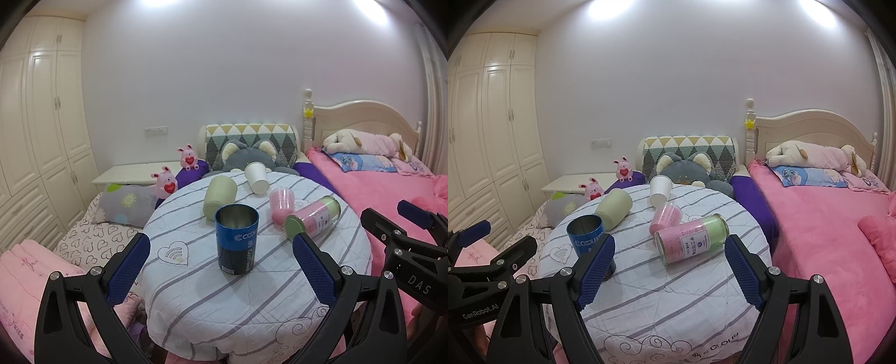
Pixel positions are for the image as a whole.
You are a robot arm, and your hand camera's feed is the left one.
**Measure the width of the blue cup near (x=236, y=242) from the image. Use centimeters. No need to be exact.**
6

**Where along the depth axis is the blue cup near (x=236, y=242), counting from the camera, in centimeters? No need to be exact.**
23

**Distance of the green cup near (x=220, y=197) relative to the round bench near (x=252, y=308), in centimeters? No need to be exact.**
25

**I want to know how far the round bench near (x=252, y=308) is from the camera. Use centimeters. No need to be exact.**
21

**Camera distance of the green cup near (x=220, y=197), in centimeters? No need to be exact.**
39

